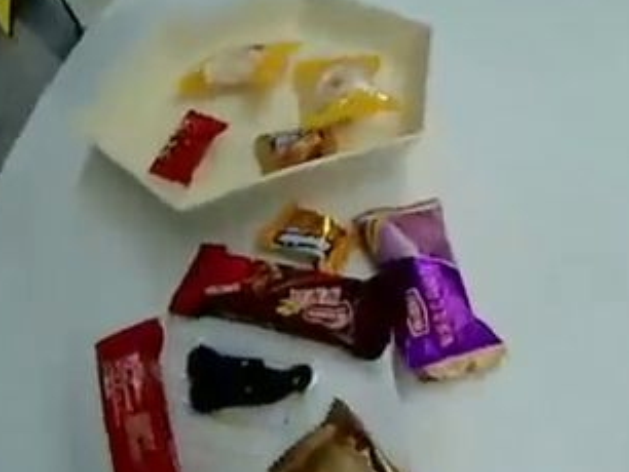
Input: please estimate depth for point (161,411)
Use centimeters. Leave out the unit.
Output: 15.6
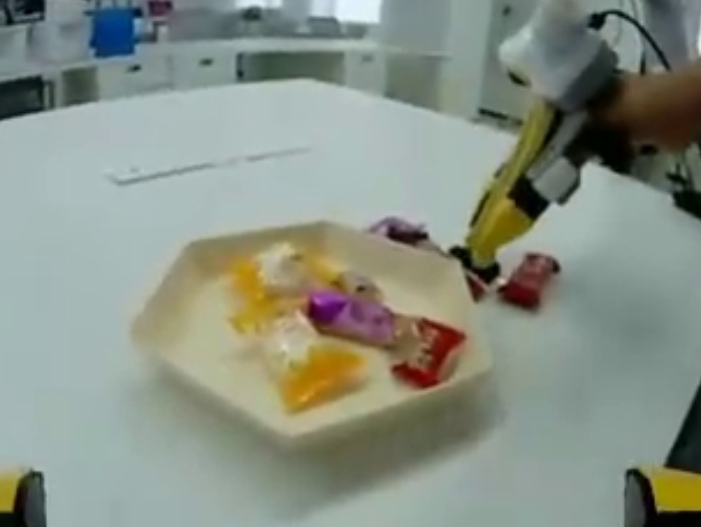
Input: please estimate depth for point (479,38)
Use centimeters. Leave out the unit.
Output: 404.6
